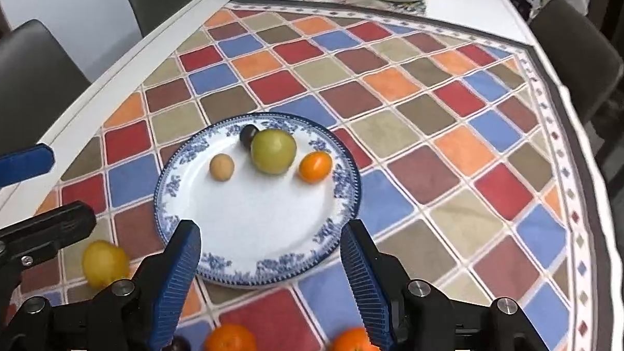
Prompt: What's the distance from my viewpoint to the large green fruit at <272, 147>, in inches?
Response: The camera is 12.6 inches from the large green fruit at <272, 147>.

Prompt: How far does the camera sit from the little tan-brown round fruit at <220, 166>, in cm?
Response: Roughly 33.8 centimeters.

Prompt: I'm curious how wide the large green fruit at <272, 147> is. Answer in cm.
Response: The large green fruit at <272, 147>: about 4.7 centimeters.

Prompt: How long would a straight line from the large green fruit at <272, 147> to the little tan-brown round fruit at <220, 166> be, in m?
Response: About 0.061 meters.

